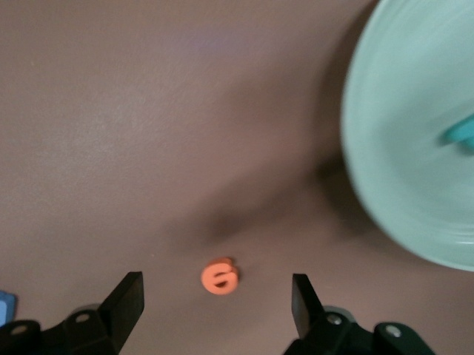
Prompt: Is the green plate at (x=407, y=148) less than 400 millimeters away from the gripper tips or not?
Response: Yes.

